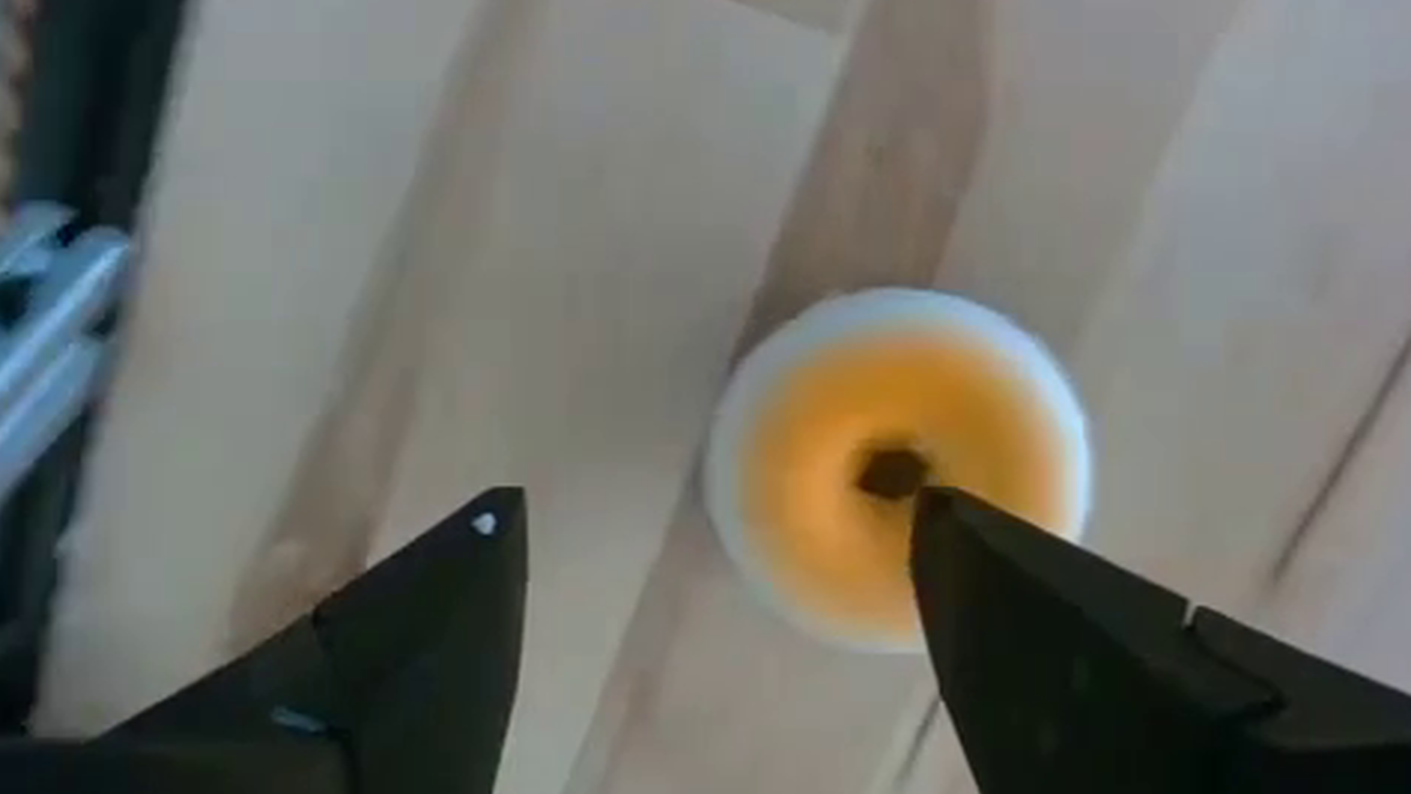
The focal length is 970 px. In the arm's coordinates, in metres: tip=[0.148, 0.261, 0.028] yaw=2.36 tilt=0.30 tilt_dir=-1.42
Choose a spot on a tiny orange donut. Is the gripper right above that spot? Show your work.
Tiny orange donut: at (896, 467)
Going straight down, the gripper lands at: (773, 473)
Gap right in the picture ≈ 0.016 m
Gap up in the picture ≈ 0.001 m
Picture right, in the arm's axes = (cos(yaw), sin(yaw)) = (cos(2.36), sin(2.36)) = (-0.710, 0.704)
Picture up, in the arm's axes = (-sin(yaw), cos(yaw)) = (-0.704, -0.710)
Move = gap right × picture right + gap up × picture up = 0.016 × (-0.710, 0.704) + 0.001 × (-0.704, -0.710) = (-0.012, 0.011) m
Target = tip + move = (0.148, 0.261) + (-0.012, 0.011) = (0.136, 0.272) m
Length of the move = √((-0.012)² + 0.011²) = 0.016 m
Lined up (within 0.02 m)? 0.016 < 0.02, so yes
